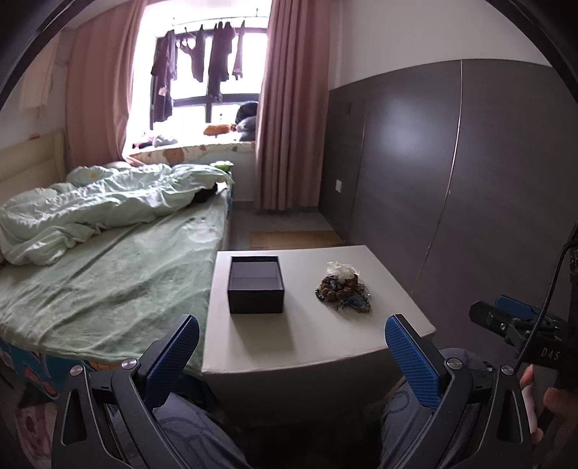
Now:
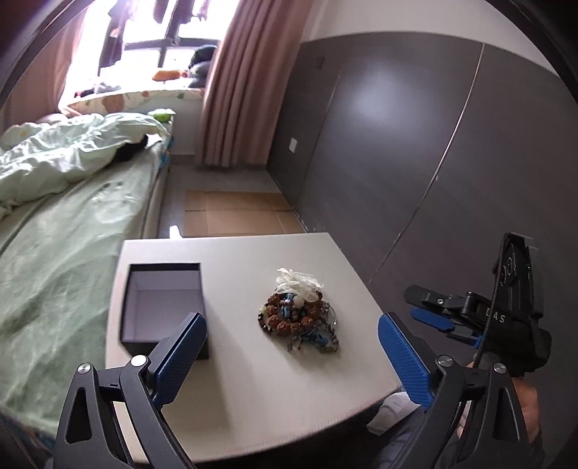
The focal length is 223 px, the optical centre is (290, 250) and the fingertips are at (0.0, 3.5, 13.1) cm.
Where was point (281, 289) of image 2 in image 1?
[330, 273]
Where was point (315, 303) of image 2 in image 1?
[352, 279]
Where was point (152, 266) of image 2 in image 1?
[246, 258]
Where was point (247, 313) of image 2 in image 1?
[308, 289]
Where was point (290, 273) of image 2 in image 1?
[335, 263]
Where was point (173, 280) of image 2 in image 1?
[259, 268]
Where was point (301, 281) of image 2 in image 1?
[342, 265]
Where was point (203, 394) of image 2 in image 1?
[276, 332]
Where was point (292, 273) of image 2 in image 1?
[336, 263]
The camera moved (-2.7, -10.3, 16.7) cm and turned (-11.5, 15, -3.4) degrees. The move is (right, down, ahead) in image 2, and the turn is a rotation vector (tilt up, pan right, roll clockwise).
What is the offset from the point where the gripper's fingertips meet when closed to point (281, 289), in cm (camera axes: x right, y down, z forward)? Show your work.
Match in image 1: (330, 273)
Lens distortion: small
Without the rotation = (330, 273) rotated by (11.5, -15, 3.4) degrees = (271, 228)
Shift in y = 228 − 289 = -61 px
Pixels from centre = 228 − 250 = -22 px
Depth = (focal length × move down − pixels from centre × move ahead) / shift = (223 × (-10.3) − (-22) × 16.7) / (-61) = (-2296.9 − (-367.4)) / (-61) = -1929.5 / (-61) = 31.6 cm
Right of the camera = (x − centre x) × depth / focal length = (281 − 290) × 31.6 / 223 = -1.3 cm
Down from the camera = (y − centre y) × depth / focal length = (289 − 250) × 31.6 / 223 = 5.5 cm
Offset = (right, down, depth) − fingertips = (-1.3, 5.5, 31.6) − (0.0, 3.5, 13.1) = (-1.3, 2.0, 18.5) cm
Would closing now pinch that exact spot? no
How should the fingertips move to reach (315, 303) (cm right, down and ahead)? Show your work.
Match in image 1: (352, 279)
Lens distortion: small
Without the rotation = (352, 279) rotated by (11.5, -15, 3.4) degrees = (291, 235)
Shift in y = 235 − 303 = -68 px
Pixels from centre = 235 − 250 = -15 px
Depth = (focal length × move down − pixels from centre × move ahead) / shift = (223 × (-10.3) − (-15) × 16.7) / (-68) = (-2296.9 − (-250.5)) / (-68) = -2046.4 / (-68) = 30.1 cm
Right of the camera = (x − centre x) × depth / focal length = (315 − 290) × 30.1 / 223 = 3.4 cm
Down from the camera = (y − centre y) × depth / focal length = (303 − 250) × 30.1 / 223 = 7.2 cm
Offset = (right, down, depth) − fingertips = (3.4, 7.2, 30.1) − (0.0, 3.5, 13.1) = (3.4, 3.7, 17.0) cm
Would closing now pinch that exact spot? no
